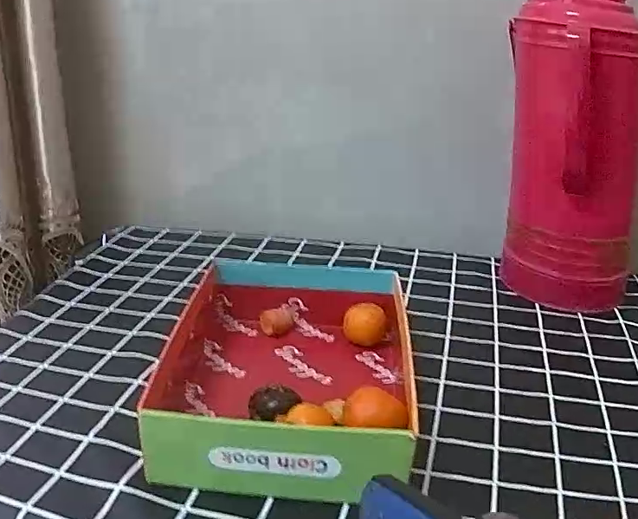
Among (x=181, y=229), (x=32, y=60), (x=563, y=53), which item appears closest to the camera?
(x=563, y=53)

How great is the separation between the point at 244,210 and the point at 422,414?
446 mm

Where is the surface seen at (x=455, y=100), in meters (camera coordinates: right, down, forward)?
(0.167, -0.186, 0.738)

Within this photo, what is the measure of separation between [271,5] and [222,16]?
0.07 m

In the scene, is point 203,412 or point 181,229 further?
point 181,229

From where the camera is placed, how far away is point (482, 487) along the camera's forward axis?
0.39m

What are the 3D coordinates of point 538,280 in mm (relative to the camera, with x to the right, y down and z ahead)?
(232, 17, 647)

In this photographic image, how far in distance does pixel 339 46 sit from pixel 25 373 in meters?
0.51

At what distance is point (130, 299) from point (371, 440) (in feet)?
1.20

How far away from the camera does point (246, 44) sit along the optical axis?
765 millimetres

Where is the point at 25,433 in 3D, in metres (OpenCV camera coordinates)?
(-0.209, 0.125, 0.417)

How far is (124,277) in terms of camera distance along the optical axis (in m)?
0.68

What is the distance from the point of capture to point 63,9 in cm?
78.8

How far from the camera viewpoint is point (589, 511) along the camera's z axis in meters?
0.37

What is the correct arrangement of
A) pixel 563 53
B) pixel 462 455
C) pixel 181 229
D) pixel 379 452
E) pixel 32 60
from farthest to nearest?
pixel 181 229 > pixel 32 60 > pixel 563 53 > pixel 462 455 > pixel 379 452

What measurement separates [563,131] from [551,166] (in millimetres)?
42

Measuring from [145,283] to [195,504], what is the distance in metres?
0.35

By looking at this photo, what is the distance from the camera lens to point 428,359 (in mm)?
545

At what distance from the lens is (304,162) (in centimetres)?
80.1

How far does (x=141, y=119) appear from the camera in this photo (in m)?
0.82

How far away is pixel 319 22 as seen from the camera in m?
0.74

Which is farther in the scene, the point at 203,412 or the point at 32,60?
the point at 32,60

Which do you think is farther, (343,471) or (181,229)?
(181,229)
